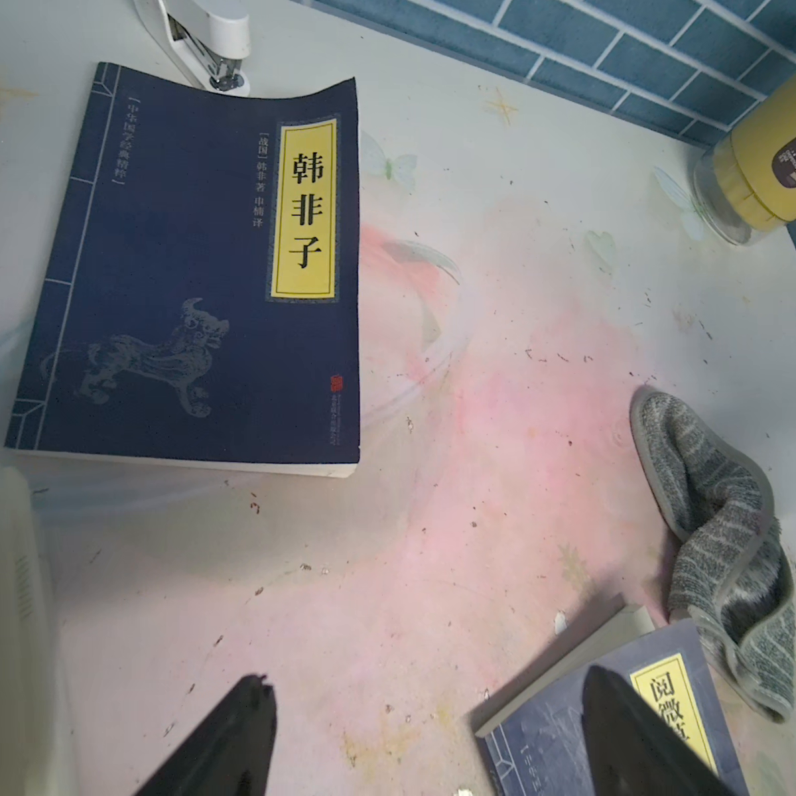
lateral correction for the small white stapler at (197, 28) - Left
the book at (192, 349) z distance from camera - 19.3cm
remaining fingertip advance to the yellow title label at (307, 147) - 19.9cm
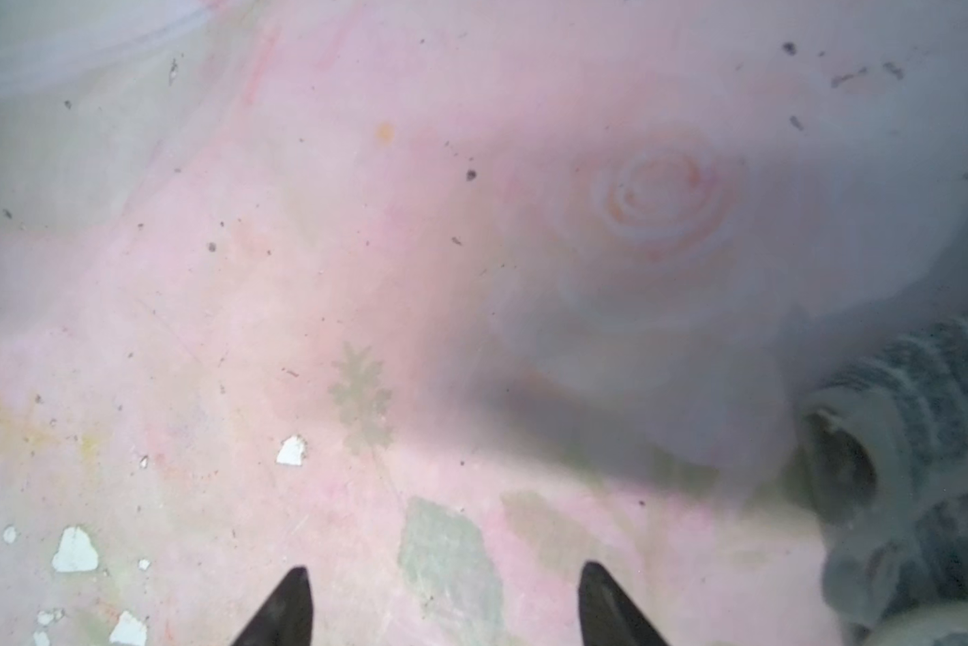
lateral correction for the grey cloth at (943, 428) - Right
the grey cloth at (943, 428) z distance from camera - 11.3cm
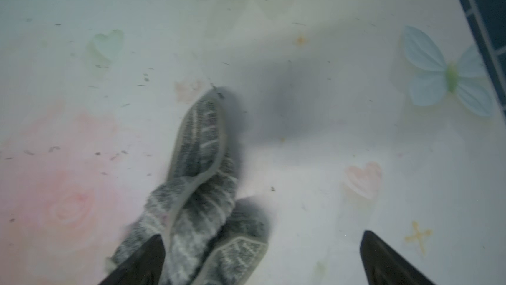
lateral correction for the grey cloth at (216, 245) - Left
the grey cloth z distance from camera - 15.7cm
